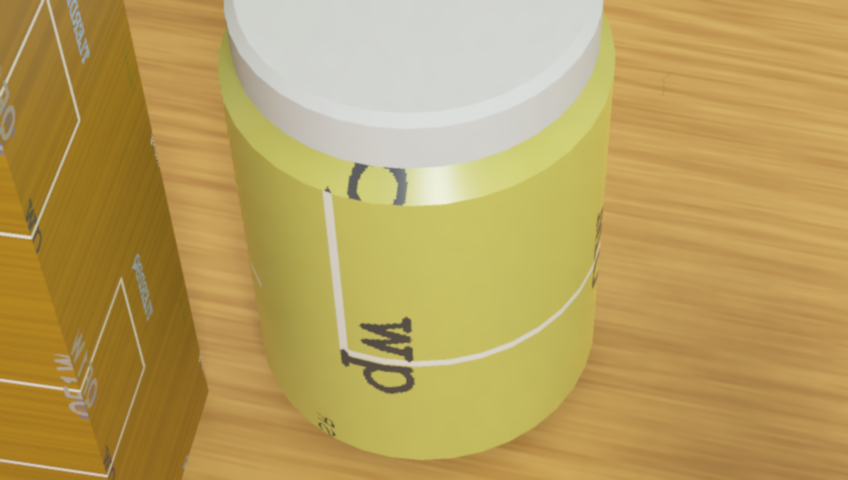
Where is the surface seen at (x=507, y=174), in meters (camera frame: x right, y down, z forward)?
(0.016, -0.012, 0.336)

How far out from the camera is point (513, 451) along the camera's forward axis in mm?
413

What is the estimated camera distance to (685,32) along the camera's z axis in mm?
496

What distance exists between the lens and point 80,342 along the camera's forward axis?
0.33m

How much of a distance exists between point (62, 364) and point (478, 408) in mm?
105

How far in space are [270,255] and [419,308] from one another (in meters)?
0.03

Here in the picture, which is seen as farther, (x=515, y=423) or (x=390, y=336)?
(x=515, y=423)

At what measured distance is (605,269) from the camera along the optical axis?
445 mm

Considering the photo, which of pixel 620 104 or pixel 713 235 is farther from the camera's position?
pixel 620 104

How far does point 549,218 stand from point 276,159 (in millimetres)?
55

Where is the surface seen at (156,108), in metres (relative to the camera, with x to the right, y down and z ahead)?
(-0.072, -0.036, 0.483)

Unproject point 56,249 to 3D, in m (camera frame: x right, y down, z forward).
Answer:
(-0.063, 0.002, 0.306)

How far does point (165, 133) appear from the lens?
47.8 cm

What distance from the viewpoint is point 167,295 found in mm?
378

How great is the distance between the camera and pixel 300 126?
1.089 feet

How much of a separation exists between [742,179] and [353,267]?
147 mm

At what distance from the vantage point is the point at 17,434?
34.5cm

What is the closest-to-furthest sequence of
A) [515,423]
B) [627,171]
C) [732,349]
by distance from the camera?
[515,423]
[732,349]
[627,171]

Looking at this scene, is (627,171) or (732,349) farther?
(627,171)

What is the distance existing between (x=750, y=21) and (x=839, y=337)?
0.356 ft

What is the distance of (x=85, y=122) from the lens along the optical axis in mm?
312

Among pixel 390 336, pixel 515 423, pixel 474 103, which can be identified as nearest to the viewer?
pixel 474 103

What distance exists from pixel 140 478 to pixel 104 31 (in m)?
0.10
